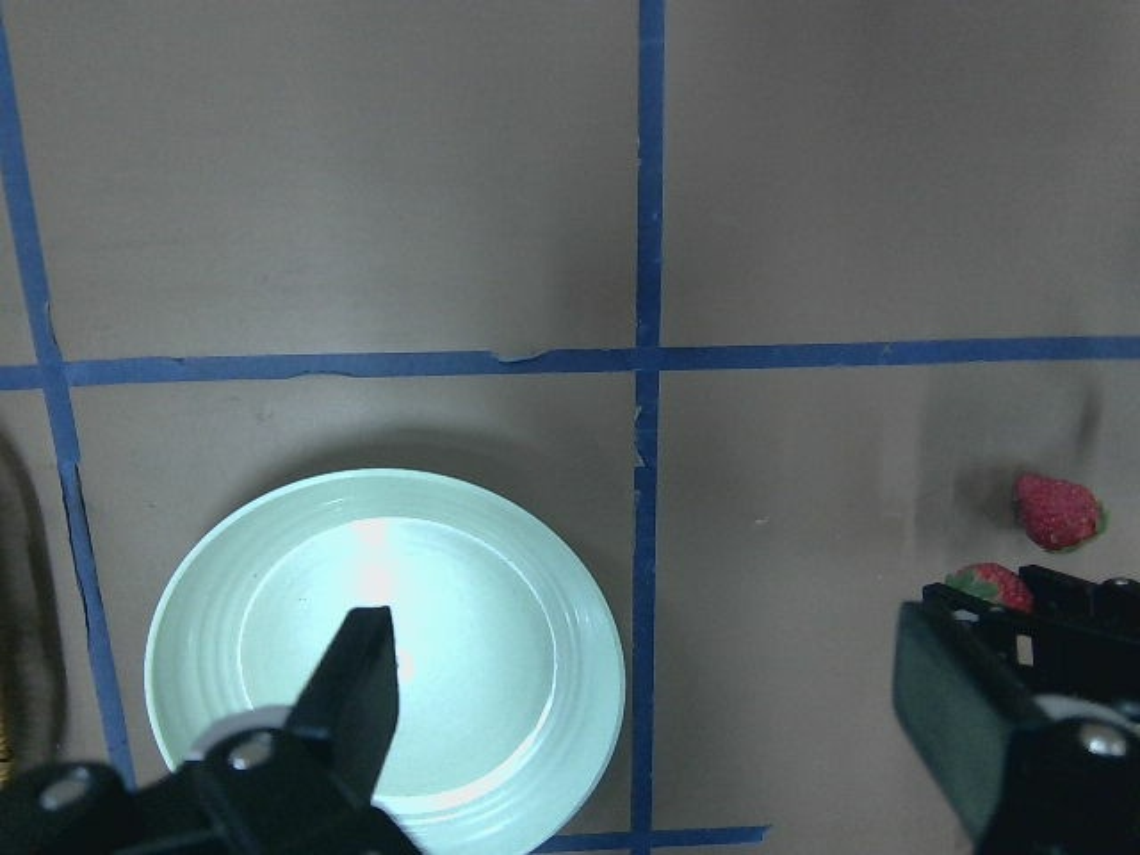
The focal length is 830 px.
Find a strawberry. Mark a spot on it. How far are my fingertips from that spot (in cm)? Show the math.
Where the fingertips would meet: pixel (643, 627), depth ≈ 15.9 cm
Strawberry: pixel (1062, 515), depth ≈ 34.4 cm
Forward = object depth - fingertip depth = 34.4 - 15.9 = 18.5 cm
Right of the fingertips ≈ 18.7 cm
Down from the fingertips ≈ -0.1 cm
Straight-line distance = √(forward² + right² + down²) = √(18.5² + 18.7² + (-0.1)²) = 26.3 cm
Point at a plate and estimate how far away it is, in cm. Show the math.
Pixel: (508, 649)
Opposite edges: (173, 576), (619, 725)
Size in the image = √((619 - 173)² + (725 - 576)²) = 470 px
True size ≈ 19.3 cm
Distance = focal length · true size / size in the image = 830 · 19.3 / 470 = 34.1 cm
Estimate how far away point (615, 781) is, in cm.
39.3
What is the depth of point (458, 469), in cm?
35.0
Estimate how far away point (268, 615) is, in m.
0.354
